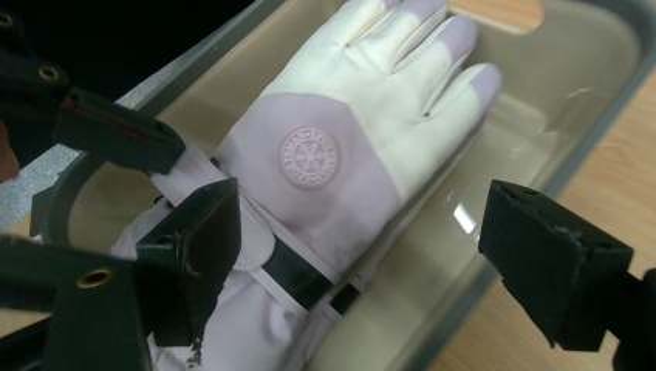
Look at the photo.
What are the camera-frame x, y, z coordinates of the round embroidered snowflake badge, in m? The axes are x right, y forward, z up. -0.009, 0.160, 0.017
What translation vector, in m, points from the camera to the glove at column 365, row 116? Axes: x right, y forward, z up. 0.019, 0.166, 0.034
